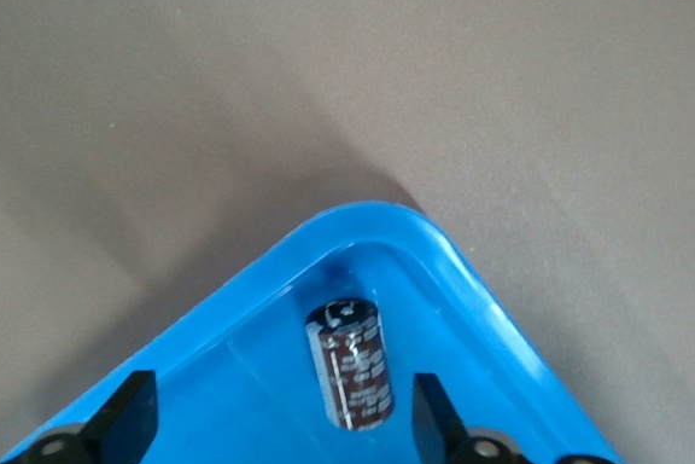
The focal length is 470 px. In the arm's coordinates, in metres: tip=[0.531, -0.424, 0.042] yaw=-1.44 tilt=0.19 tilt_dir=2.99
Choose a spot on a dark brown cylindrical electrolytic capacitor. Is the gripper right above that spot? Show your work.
Dark brown cylindrical electrolytic capacitor: at (343, 328)
Where the gripper would land: (295, 336)
Gap right in the picture ≈ 0.022 m
Gap up in the picture ≈ 0.018 m
Picture right, in the arm's axes = (cos(yaw), sin(yaw)) = (cos(-1.44), sin(-1.44)) = (0.130, -0.991)
Picture up, in the arm's axes = (-sin(yaw), cos(yaw)) = (0.991, 0.130)
Move = gap right * picture right + gap up * picture up = 0.022 * (0.130, -0.991) + 0.018 * (0.991, 0.130) = (0.021, -0.019) m
Target = tip + move = (0.531, -0.424) + (0.021, -0.019) = (0.552, -0.443) m
Length of the move = sqrt(0.021^2 + (-0.019)^2) = 0.028 m
Lined up (within 0.02 m)? 0.028 >= 0.02, so no
